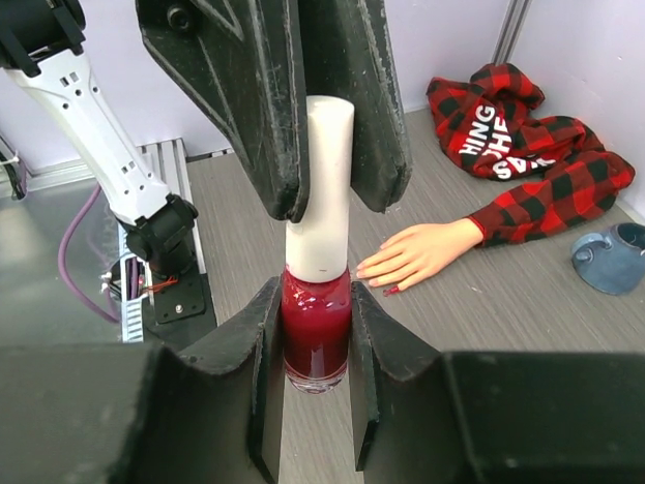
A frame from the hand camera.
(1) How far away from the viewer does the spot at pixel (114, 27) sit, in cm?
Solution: 63.2
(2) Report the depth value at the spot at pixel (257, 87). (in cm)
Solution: 8.1
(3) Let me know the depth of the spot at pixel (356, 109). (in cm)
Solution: 8.6
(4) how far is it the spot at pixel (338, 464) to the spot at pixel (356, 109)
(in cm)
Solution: 47.2
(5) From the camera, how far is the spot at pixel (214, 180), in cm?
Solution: 74.7
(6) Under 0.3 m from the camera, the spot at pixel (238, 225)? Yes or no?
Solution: no
